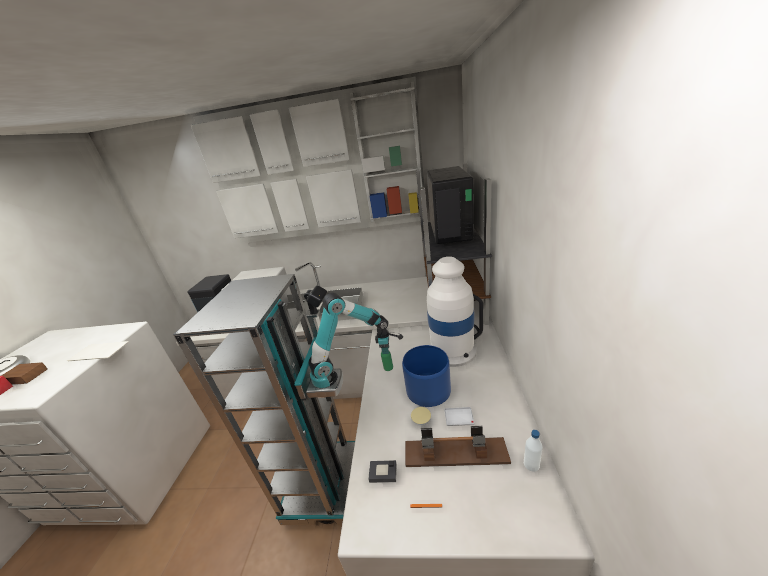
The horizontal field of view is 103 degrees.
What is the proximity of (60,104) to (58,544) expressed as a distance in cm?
300.4

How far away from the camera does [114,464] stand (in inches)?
81.82

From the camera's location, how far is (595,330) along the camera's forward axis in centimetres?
96.2

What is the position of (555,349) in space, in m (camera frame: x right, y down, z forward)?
(0.715, 0.256, 1.277)

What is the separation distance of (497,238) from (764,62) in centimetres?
157.8

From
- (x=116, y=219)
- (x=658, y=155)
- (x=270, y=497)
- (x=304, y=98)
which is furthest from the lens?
(x=116, y=219)

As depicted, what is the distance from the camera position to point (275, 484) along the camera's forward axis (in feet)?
6.553

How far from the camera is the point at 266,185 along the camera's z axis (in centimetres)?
306.3

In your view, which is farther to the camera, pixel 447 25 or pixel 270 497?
pixel 270 497

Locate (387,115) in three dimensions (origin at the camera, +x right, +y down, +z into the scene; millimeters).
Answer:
(31, -1526, 2711)

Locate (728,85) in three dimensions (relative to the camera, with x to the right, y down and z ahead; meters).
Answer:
(0.562, -0.330, 0.500)

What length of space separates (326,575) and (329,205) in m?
2.785

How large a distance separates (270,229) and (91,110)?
1448mm

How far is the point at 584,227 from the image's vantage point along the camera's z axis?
966 millimetres

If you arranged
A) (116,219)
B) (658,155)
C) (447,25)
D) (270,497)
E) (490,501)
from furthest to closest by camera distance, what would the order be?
1. (116,219)
2. (270,497)
3. (447,25)
4. (490,501)
5. (658,155)

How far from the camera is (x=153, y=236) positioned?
11.589ft

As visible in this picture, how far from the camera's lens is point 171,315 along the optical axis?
12.551ft

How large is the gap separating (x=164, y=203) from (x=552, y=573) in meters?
4.242

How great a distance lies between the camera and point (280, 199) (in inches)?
117.17

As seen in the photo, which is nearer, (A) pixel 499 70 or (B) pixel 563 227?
(B) pixel 563 227

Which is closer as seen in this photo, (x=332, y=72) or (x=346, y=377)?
(x=332, y=72)

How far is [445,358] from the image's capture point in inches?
73.79

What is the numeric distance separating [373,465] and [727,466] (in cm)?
128.7
